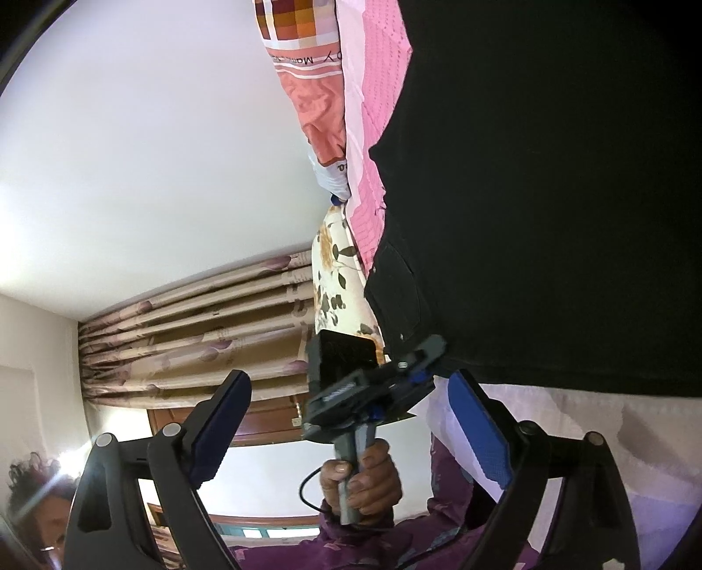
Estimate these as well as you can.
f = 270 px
The depth of the pants at x=549, y=197 is 78 mm.
The vector from the pants at x=549, y=197 to the spot at pixel x=279, y=447 has a length of 1567 mm.
The picture puts the spot at pixel x=389, y=496 at a depth of 217 mm.
Straight-line distance, the spot at pixel x=338, y=124 to the spot at pixel x=410, y=273: 446 mm.
